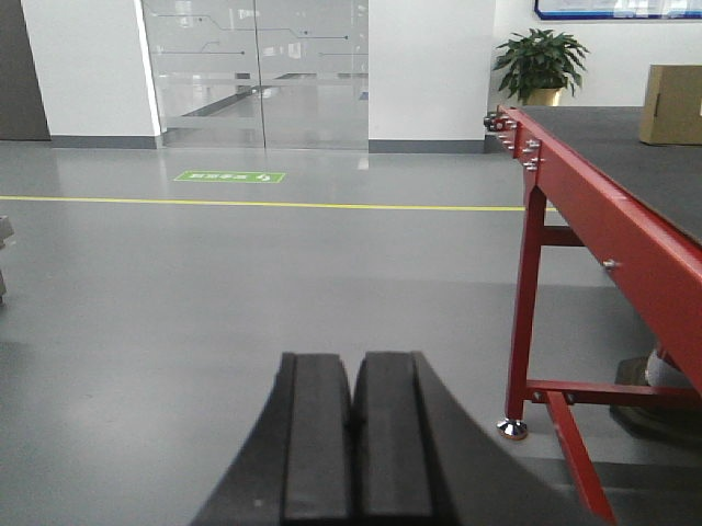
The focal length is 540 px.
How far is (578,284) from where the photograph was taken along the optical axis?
218.5 cm

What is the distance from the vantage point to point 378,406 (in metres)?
0.101

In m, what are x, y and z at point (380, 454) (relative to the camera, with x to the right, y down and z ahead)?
(0.005, 0.034, 0.091)

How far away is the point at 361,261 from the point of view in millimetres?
2385

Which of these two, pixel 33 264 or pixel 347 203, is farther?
pixel 347 203

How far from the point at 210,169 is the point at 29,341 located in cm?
223.6

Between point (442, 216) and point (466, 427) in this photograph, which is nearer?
point (466, 427)

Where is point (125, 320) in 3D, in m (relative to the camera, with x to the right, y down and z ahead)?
(-0.793, 0.261, 1.941)

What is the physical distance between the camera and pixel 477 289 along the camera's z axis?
212.3cm

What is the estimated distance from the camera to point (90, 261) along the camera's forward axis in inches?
95.71

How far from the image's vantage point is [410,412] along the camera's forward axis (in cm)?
10.0

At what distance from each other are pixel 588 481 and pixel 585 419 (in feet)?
1.270

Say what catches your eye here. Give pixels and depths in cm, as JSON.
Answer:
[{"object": "package", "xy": [670, 104], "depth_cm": 110.1}, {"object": "red-framed table", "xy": [615, 220], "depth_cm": 75.1}]

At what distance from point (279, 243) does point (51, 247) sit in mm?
1066

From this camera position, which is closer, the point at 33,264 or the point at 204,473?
the point at 204,473

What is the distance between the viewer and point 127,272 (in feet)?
7.592

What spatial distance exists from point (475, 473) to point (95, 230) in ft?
9.853

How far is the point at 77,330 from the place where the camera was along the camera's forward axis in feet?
6.180
